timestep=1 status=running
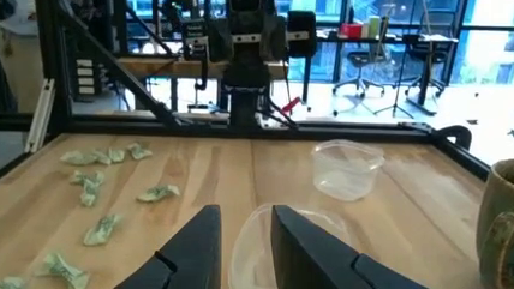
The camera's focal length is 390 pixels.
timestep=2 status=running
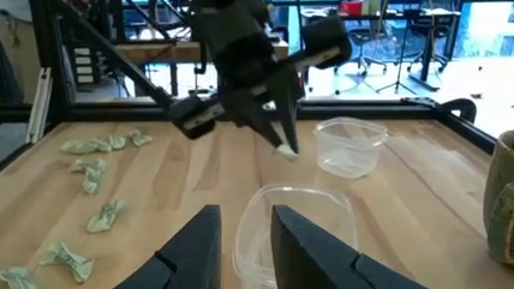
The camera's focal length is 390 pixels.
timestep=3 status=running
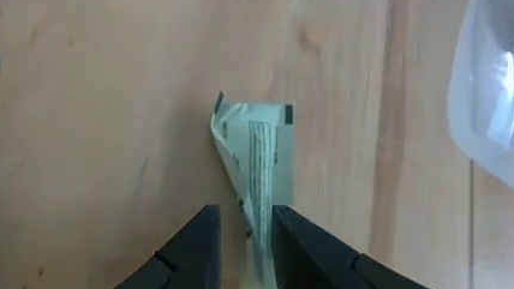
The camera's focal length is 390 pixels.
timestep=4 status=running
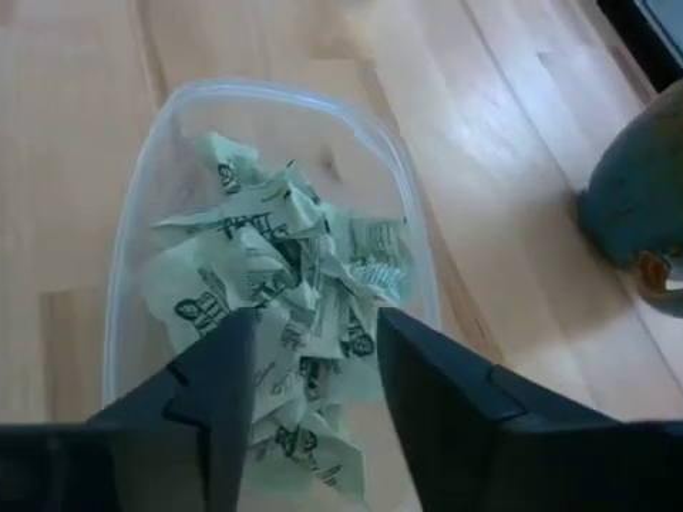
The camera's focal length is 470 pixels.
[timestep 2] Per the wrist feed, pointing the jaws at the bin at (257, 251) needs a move down.
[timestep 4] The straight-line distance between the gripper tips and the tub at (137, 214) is 107 mm.
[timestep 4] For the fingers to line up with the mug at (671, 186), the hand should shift 153 mm right.
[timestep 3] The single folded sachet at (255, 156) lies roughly 22 mm from the fingertips.
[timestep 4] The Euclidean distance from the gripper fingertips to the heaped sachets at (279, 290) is 36 mm.
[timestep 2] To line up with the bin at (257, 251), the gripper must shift right.
